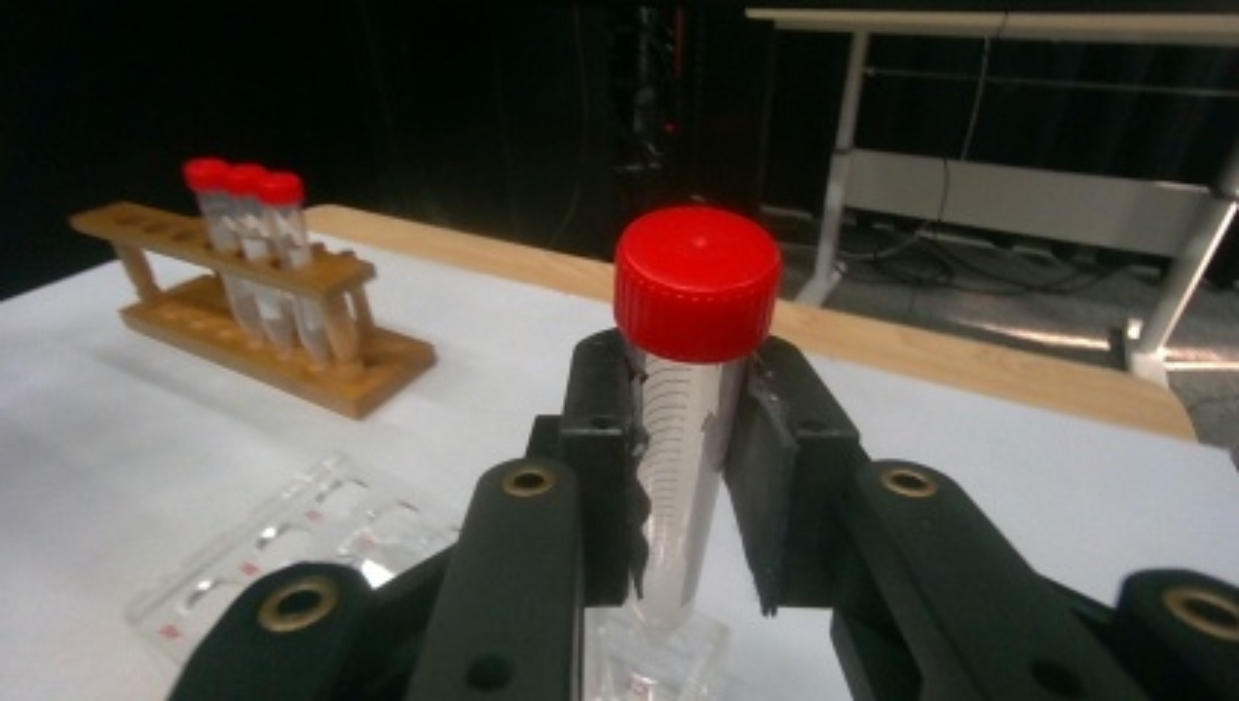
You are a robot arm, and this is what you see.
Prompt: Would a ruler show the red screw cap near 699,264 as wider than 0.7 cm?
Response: yes

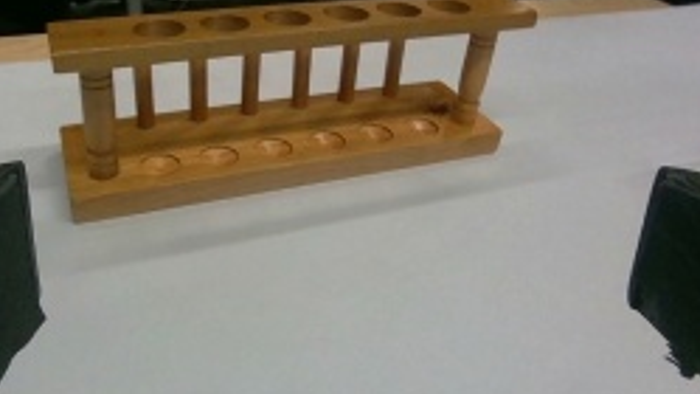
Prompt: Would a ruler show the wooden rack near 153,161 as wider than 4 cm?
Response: yes

